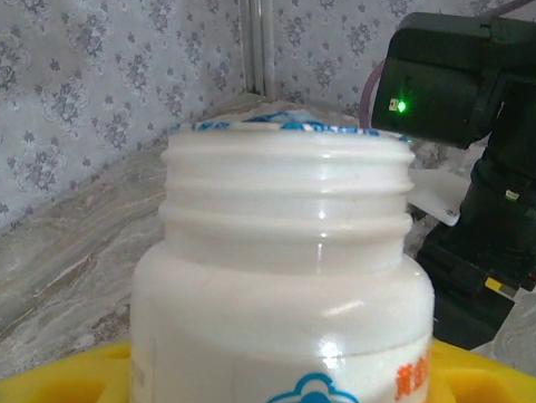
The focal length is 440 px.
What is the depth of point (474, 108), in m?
0.236
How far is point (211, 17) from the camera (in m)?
0.695
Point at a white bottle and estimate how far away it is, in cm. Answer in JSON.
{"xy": [282, 313], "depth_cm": 5.0}
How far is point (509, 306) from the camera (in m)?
0.271
